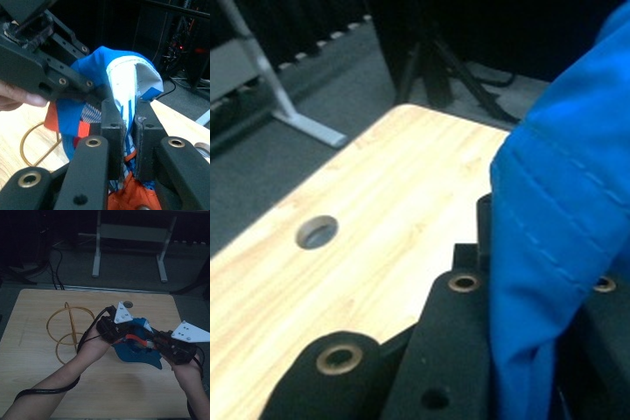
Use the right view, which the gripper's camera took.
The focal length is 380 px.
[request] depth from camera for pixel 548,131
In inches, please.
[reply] 2.6
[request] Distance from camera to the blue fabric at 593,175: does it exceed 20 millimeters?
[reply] Yep
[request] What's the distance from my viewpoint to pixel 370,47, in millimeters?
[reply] 2207
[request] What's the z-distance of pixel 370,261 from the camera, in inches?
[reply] 16.2
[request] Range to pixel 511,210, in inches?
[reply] 2.7
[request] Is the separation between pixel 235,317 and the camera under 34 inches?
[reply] Yep
